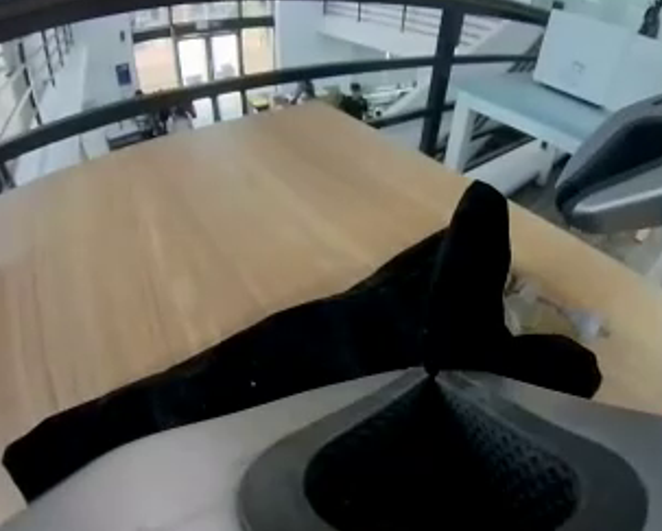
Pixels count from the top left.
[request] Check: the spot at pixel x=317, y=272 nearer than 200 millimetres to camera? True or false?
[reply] false
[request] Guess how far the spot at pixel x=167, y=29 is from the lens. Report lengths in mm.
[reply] 5315 millimetres
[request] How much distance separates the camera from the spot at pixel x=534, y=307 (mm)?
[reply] 244 millimetres
